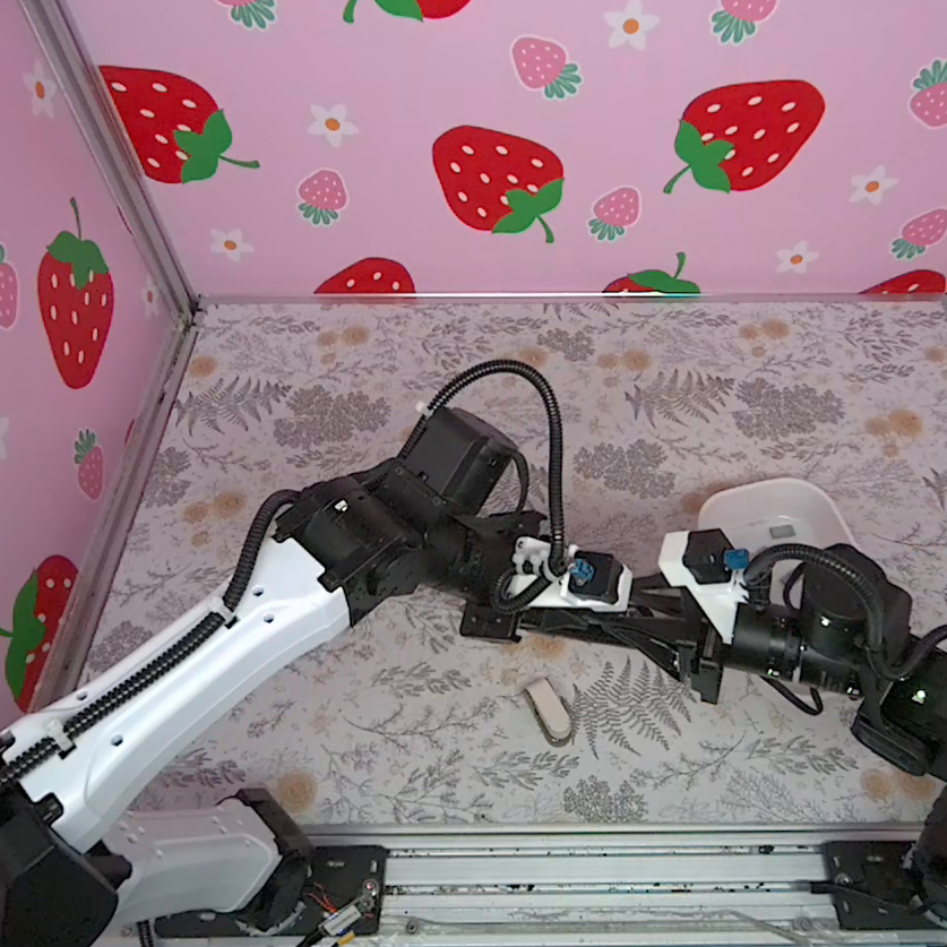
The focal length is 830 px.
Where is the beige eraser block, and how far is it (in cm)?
(543, 698), 84.3 cm
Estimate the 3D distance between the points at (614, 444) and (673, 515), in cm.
12.3
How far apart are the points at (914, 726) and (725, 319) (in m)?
0.728
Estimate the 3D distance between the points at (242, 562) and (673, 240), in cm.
87.1
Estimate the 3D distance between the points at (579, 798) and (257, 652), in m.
0.470
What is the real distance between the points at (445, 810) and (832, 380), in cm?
73.6
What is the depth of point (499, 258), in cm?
121.5
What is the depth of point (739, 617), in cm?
64.4
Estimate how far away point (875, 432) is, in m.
1.088
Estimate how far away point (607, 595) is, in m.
0.569
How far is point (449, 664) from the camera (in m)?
0.895
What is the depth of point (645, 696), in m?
0.871
